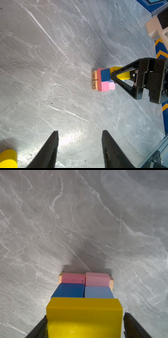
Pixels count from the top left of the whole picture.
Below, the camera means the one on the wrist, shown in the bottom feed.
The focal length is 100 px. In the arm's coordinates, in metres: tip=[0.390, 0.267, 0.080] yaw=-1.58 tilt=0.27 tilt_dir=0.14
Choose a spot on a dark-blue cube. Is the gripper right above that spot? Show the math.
Dark-blue cube: at (68, 289)
Spot straight below the gripper: (86, 318)
Error right in the picture ≈ -0.020 m
Error up in the picture ≈ 0.017 m
Picture right, in the arm's axes = (cos(yaw), sin(yaw)) = (cos(-1.58), sin(-1.58)) = (-0.009, -1.000)
Picture up, in the arm's axes = (-sin(yaw), cos(yaw)) = (1.000, -0.009)
Move = error right × picture right + error up × picture up = -0.020 × (-0.009, -1.000) + 0.017 × (1.000, -0.009) = (0.017, 0.020) m
New position = tip + move = (0.390, 0.267) + (0.017, 0.020) = (0.407, 0.287) m
Length of the move = √(0.017² + 0.020²) = 0.026 m
Lined up (within 0.02 m)? 0.026 ≥ 0.02, so no
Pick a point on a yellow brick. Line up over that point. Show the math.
Yellow brick: at (84, 318)
Spot straight below the gripper: (86, 318)
Error right in the picture ≈ -0.002 m
Error up in the picture ≈ 0.009 m
Picture right, in the arm's axes = (cos(yaw), sin(yaw)) = (cos(-1.58), sin(-1.58)) = (-0.009, -1.000)
Picture up, in the arm's axes = (-sin(yaw), cos(yaw)) = (1.000, -0.009)
Move = error right × picture right + error up × picture up = -0.002 × (-0.009, -1.000) + 0.009 × (1.000, -0.009) = (0.009, 0.002) m
New position = tip + move = (0.390, 0.267) + (0.009, 0.002) = (0.399, 0.269) m
Length of the move = √(0.009² + 0.002²) = 0.009 m
Lined up to begin with (within 0.02 m)? 0.009 < 0.02, so yes
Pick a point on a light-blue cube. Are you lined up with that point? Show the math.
Light-blue cube: at (98, 291)
Spot straight below the gripper: (86, 318)
Error right in the picture ≈ 0.011 m
Error up in the picture ≈ 0.014 m
Picture right, in the arm's axes = (cos(yaw), sin(yaw)) = (cos(-1.58), sin(-1.58)) = (-0.009, -1.000)
Picture up, in the arm's axes = (-sin(yaw), cos(yaw)) = (1.000, -0.009)
Move = error right × picture right + error up × picture up = 0.011 × (-0.009, -1.000) + 0.014 × (1.000, -0.009) = (0.014, -0.011) m
New position = tip + move = (0.390, 0.267) + (0.014, -0.011) = (0.404, 0.256) m
Length of the move = √(0.014² + (-0.011)²) = 0.018 m
Lined up (within 0.02 m)? 0.018 < 0.02, so yes
